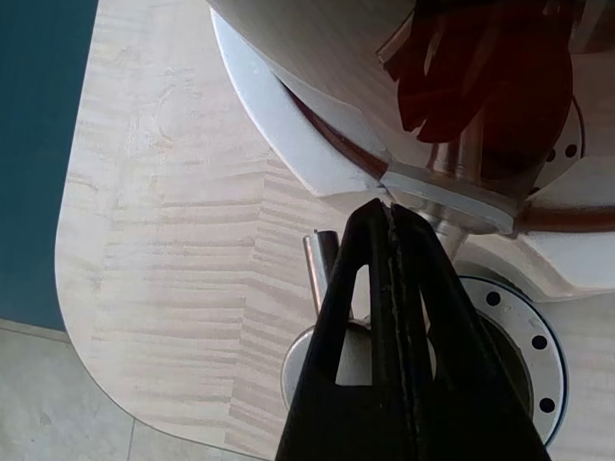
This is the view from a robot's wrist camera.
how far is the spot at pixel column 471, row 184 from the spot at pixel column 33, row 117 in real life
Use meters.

Approximately 0.94 m.

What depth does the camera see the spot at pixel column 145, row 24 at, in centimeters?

It's roughly 48 cm from the lens.

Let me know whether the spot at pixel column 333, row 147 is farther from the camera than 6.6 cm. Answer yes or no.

yes

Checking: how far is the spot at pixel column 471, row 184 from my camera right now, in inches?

About 5 in from the camera.

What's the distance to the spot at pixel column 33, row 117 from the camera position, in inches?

36 in, roughly.

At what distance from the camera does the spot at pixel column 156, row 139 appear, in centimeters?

46 cm, roughly.

